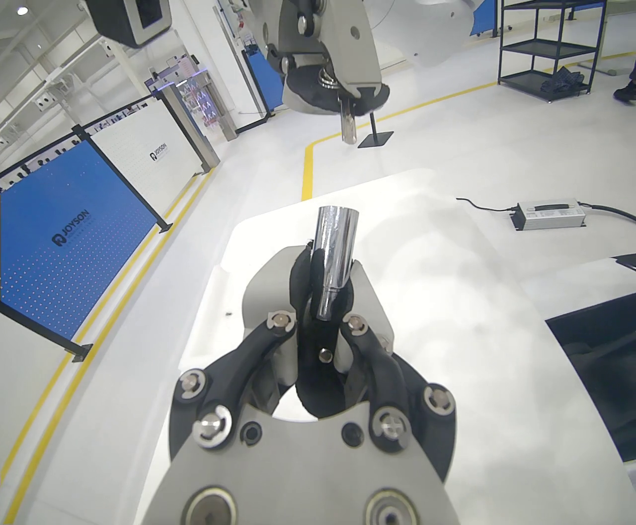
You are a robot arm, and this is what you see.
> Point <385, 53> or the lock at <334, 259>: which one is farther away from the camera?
point <385, 53>
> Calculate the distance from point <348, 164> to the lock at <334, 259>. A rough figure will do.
92in
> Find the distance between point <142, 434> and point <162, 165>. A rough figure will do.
114in
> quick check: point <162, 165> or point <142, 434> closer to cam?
point <142, 434>
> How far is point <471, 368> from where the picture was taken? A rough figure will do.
12in
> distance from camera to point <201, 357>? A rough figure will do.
16in
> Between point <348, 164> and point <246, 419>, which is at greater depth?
point <348, 164>
